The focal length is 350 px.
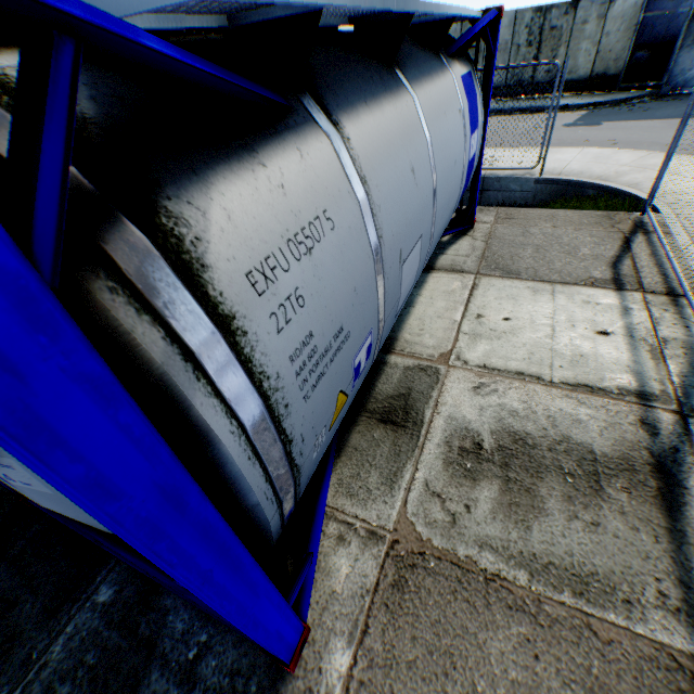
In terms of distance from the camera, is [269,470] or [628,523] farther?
[628,523]

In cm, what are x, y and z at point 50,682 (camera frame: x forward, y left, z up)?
(215, 184, -208)

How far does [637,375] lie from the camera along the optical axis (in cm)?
349

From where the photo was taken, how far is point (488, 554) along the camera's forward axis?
7.98 feet

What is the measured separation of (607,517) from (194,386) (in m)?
3.00

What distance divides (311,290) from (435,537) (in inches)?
82.3

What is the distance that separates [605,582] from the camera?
2.24m

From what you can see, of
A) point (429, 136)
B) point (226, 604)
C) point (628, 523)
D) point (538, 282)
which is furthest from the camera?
point (538, 282)

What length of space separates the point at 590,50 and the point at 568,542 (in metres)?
22.2

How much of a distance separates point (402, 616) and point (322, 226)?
2413 mm

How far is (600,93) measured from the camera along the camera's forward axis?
16.5m

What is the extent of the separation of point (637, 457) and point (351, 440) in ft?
7.79

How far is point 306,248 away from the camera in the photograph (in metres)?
1.53

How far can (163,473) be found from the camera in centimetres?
90

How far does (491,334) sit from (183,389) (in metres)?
3.89

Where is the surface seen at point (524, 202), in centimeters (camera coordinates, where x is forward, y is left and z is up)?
(880, -449, 367)

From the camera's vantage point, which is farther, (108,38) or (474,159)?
(474,159)

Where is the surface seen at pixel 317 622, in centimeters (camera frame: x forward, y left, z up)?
(224, 19, -178)

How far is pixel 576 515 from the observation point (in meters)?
2.56

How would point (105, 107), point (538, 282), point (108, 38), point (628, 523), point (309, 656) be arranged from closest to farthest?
1. point (108, 38)
2. point (105, 107)
3. point (309, 656)
4. point (628, 523)
5. point (538, 282)

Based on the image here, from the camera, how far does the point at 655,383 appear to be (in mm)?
3395

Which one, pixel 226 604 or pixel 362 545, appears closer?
pixel 226 604

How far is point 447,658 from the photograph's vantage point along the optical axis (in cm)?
205
